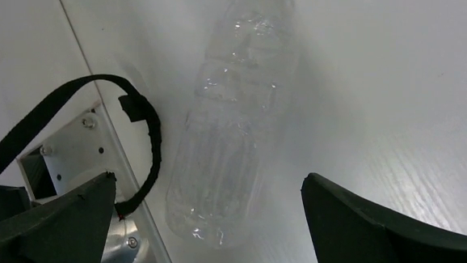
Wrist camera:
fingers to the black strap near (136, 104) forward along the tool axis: 12.2 cm
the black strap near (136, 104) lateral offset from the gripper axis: 6.5 cm left
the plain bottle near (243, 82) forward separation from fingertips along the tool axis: 11.6 cm
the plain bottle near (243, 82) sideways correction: 2.7 cm right
